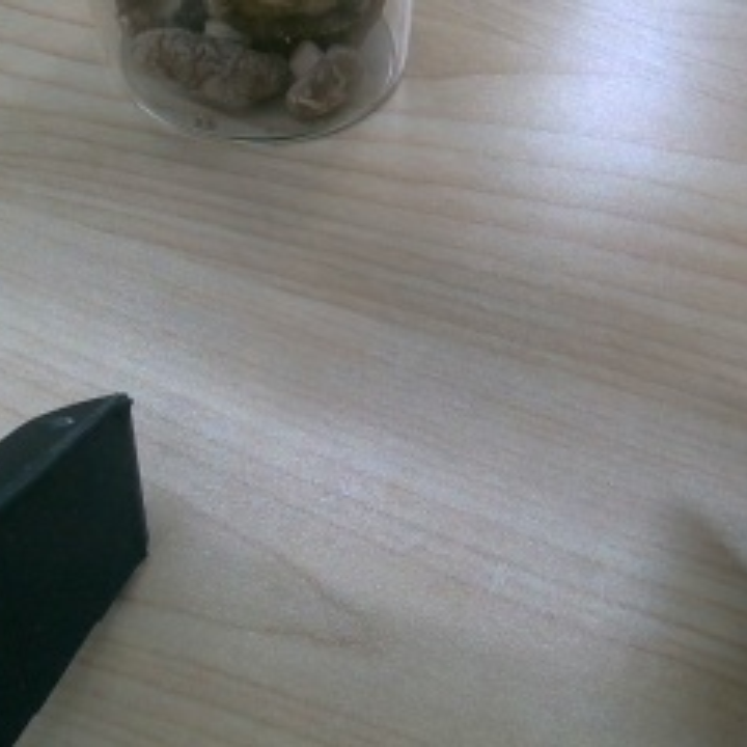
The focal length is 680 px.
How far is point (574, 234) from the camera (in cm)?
13.1
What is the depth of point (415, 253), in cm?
12.5
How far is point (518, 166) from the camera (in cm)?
13.9
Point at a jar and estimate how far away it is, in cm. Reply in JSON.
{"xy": [241, 70], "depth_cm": 12.3}
